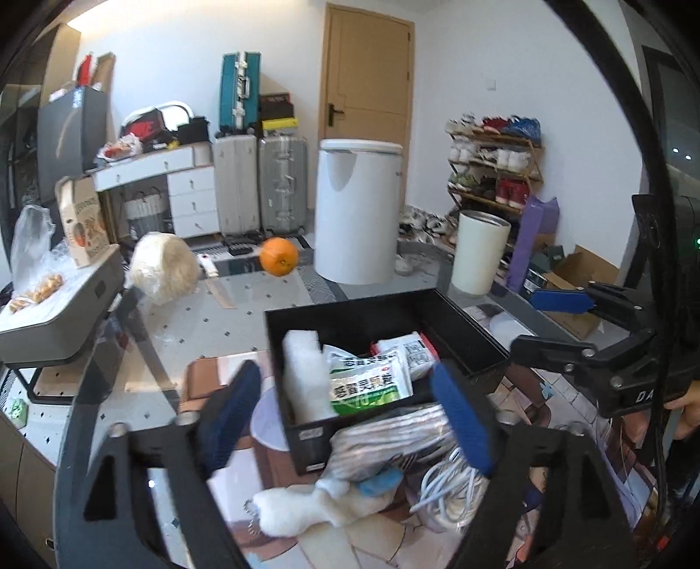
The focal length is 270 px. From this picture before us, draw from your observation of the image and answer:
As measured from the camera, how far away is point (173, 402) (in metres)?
0.206

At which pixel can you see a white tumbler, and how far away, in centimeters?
(479,251), 36.3 centimeters

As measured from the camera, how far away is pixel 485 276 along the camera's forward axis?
1.254 ft

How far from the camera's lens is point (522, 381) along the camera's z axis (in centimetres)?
24.6

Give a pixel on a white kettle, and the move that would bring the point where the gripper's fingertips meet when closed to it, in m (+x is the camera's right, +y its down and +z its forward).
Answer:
(356,210), offset (0.012, -0.152, 0.248)

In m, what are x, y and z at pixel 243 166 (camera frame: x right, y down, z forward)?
(-0.698, -0.825, 1.557)

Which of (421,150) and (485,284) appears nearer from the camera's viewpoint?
(485,284)

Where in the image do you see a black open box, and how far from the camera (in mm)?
[463,324], 230 mm

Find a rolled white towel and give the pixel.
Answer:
(302, 372)

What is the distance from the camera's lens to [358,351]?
0.269 meters

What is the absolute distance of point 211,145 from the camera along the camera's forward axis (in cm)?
148.4

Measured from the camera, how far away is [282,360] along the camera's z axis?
0.667ft

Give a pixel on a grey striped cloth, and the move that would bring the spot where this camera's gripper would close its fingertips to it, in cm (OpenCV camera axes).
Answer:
(385, 442), offset (2.0, 4.6, -0.4)

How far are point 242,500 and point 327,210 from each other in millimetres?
378

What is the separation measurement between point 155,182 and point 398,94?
2265mm

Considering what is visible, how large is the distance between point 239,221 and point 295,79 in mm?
1320

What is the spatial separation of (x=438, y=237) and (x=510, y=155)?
2.990 ft

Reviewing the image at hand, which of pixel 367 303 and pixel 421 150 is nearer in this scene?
pixel 367 303

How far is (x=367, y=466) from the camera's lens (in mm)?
127

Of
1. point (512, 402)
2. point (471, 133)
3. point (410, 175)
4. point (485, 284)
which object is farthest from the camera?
point (410, 175)

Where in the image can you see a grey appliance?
(61, 315)

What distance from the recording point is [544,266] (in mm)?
1139

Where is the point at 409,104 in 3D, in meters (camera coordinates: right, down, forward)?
(0.602, -1.842, 2.149)
